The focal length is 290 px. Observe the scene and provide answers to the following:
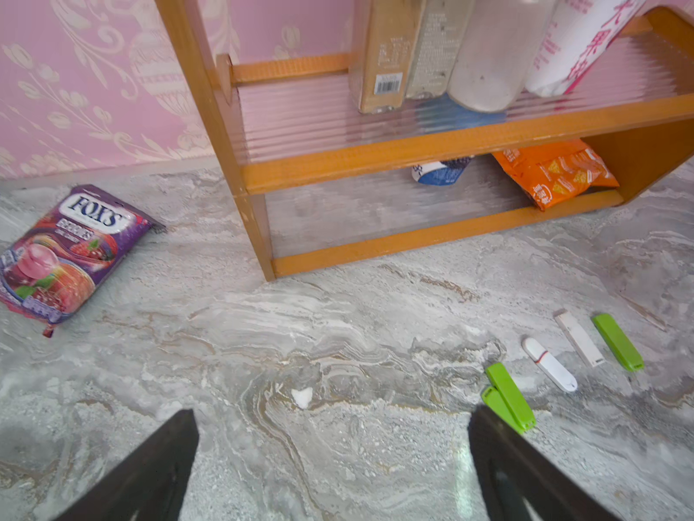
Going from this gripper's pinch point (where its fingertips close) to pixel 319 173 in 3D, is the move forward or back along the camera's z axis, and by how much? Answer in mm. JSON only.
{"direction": "forward", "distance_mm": 121}

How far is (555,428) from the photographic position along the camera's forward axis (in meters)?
0.298

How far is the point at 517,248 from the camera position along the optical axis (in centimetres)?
38.9

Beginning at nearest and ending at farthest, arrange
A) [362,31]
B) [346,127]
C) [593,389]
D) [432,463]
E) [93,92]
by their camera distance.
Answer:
[362,31], [346,127], [432,463], [593,389], [93,92]

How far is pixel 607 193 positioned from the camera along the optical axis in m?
0.409

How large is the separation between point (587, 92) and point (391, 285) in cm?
25.7

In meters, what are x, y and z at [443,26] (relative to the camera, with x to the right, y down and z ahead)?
(0.070, -0.162, 0.217)

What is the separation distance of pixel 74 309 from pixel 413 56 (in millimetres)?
401

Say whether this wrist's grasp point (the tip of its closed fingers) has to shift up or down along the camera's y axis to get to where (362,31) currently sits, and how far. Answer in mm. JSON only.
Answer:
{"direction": "up", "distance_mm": 202}

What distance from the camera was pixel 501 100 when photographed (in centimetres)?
25.4

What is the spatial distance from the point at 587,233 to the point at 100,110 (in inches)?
25.93

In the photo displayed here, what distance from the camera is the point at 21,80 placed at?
31.5 cm

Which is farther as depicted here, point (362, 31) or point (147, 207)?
point (147, 207)

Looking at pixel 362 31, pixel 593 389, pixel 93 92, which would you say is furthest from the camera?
pixel 93 92

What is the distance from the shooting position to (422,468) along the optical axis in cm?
27.3

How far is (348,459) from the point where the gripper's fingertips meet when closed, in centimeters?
21.4

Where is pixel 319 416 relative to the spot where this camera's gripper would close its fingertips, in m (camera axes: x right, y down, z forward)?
(-0.023, 0.093, 0.190)

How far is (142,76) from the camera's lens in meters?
0.337

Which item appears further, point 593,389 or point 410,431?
point 593,389

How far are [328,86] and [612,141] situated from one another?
394 millimetres

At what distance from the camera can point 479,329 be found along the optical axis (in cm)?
33.7

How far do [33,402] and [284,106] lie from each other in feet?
1.180

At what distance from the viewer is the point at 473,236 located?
1.293 feet

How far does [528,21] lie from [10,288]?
0.520 metres

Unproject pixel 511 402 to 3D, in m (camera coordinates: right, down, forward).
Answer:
(0.159, 0.129, 0.295)

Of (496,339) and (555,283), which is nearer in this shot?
(496,339)

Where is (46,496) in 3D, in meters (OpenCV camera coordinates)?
(-0.260, 0.190, 0.241)
